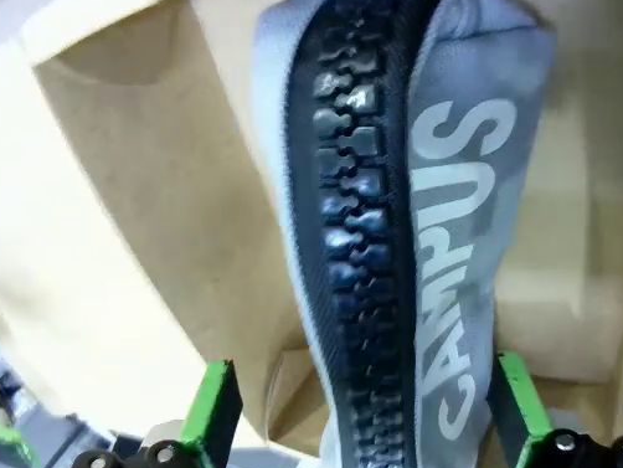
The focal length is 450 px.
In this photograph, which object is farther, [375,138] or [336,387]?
[336,387]

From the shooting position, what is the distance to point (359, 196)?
91 mm

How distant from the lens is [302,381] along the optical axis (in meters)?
0.262

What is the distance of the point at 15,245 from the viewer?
191 mm

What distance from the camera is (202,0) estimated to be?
175 millimetres

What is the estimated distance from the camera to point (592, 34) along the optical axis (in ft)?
0.386

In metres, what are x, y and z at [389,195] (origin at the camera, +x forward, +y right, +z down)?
(0.090, 0.016, -0.008)

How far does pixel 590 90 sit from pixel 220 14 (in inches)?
5.85

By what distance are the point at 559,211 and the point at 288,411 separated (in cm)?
17.9

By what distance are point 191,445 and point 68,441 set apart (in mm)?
3218

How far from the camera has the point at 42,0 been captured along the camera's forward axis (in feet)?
0.745

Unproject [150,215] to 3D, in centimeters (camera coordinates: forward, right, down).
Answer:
(16.8, -6.2, -0.8)

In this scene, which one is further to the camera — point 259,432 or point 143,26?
point 259,432

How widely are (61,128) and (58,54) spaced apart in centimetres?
2.6

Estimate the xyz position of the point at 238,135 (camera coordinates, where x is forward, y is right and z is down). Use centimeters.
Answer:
(20.5, -3.4, -4.5)

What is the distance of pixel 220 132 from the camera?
0.196m

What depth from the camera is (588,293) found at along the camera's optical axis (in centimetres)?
17.8

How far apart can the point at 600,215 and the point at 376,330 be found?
116 mm

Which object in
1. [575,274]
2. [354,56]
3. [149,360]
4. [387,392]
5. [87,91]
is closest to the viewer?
[354,56]

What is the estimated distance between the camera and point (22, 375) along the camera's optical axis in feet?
0.971

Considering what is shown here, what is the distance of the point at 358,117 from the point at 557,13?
0.093 meters

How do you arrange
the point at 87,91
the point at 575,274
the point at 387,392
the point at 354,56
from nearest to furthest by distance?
the point at 354,56, the point at 387,392, the point at 87,91, the point at 575,274

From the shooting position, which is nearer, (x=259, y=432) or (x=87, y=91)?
(x=87, y=91)
